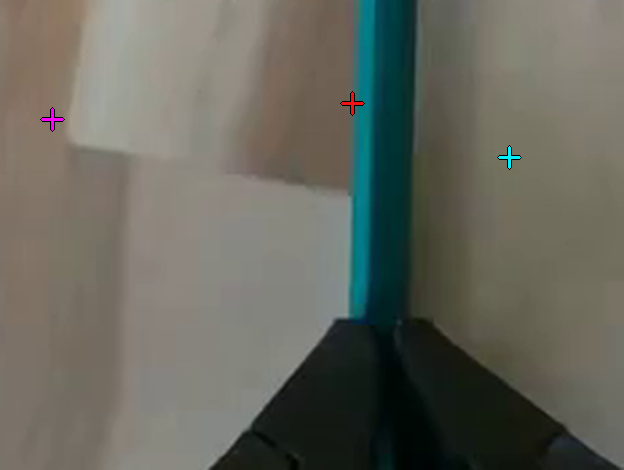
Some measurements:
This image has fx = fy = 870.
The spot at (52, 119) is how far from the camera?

11.9 centimeters

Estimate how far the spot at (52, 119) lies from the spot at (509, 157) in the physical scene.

6.2 centimeters

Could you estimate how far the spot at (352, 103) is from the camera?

11.3 centimeters

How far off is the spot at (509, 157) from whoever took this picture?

11.1 centimeters

